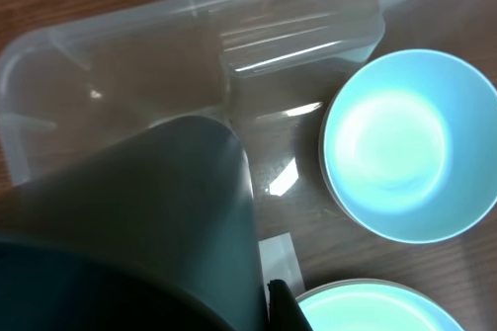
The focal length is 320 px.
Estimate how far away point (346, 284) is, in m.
0.247
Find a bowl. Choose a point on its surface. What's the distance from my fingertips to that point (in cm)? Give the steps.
Where the fingertips would meet: pixel (262, 292), depth ≈ 9.5 cm
Bowl: pixel (417, 143), depth ≈ 24.4 cm
Ahead = object depth - fingertip depth = 24.4 - 9.5 = 14.9 cm
Right of the fingertips ≈ 11.7 cm
Down from the fingertips ≈ -6.1 cm
Distance = √(ahead² + right² + down²) = √(14.9² + 11.7² + (-6.1)²) = 19.9 cm
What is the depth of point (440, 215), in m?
0.227
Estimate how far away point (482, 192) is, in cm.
21.6
